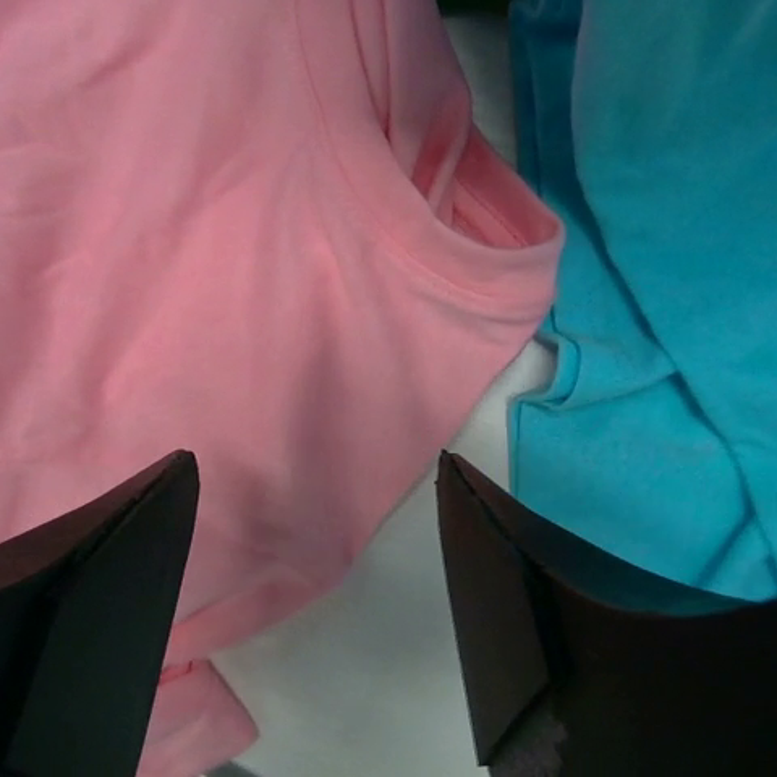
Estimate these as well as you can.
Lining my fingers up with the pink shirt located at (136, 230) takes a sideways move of 59 mm to the left.
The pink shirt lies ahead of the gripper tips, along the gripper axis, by 83 mm.
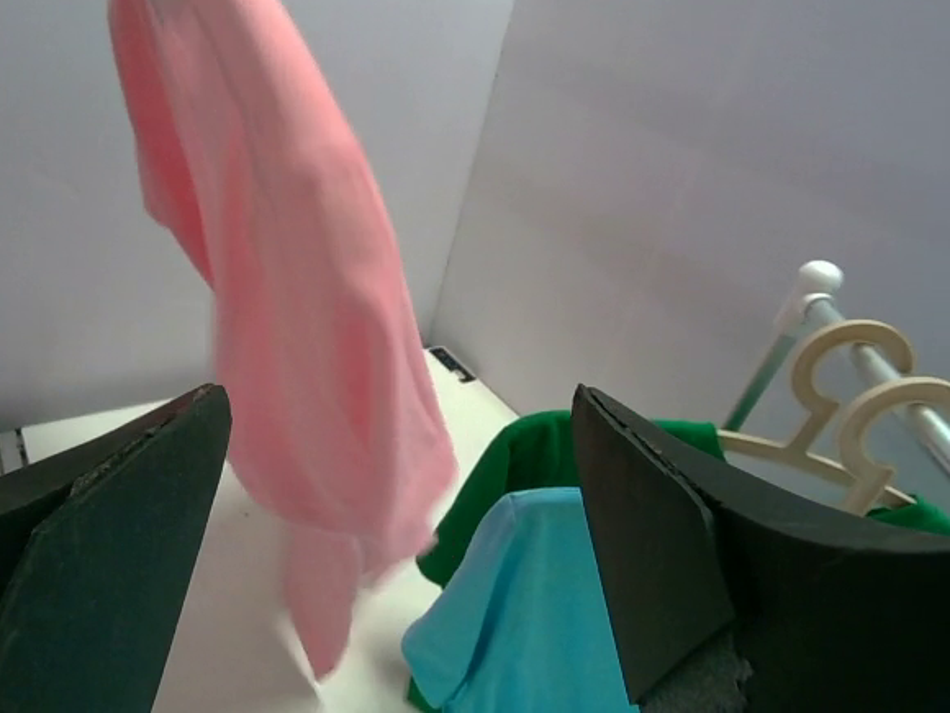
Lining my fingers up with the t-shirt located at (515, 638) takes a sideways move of 74 mm to the right.
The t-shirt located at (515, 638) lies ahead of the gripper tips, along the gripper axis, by 44 mm.
